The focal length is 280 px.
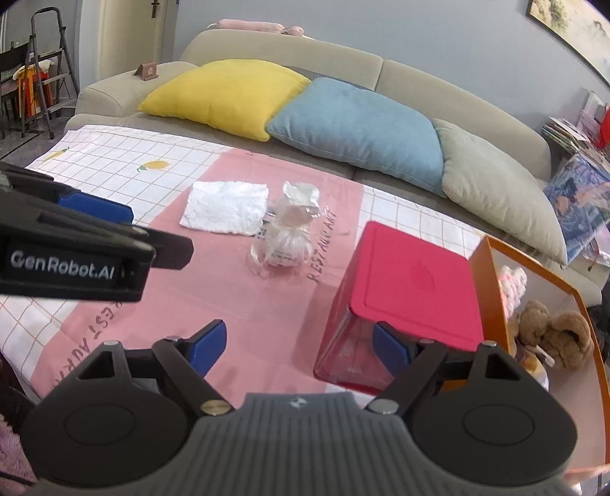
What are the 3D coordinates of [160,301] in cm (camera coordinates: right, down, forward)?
(-15.6, 4.8, 29.0)

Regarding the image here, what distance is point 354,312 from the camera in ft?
0.62

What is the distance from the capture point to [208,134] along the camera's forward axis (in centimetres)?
63.1

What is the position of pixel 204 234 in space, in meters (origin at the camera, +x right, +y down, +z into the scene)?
(-0.132, -0.032, 0.378)

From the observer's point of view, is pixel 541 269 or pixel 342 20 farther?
pixel 342 20

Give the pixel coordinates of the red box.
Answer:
[403, 298]

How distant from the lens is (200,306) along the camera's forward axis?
0.30 metres

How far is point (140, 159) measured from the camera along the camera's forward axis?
49.3cm

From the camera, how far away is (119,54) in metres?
1.70

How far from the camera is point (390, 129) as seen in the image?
1.936 ft

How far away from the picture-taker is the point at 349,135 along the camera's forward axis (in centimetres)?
57.1

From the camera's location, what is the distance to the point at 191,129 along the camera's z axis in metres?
0.64

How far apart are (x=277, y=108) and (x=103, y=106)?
0.63 m

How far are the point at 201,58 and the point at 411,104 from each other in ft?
3.34

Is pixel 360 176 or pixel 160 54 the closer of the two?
pixel 360 176

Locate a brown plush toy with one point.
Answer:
(552, 334)

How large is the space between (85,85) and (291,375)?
2.68m

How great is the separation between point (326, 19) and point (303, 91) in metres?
0.81
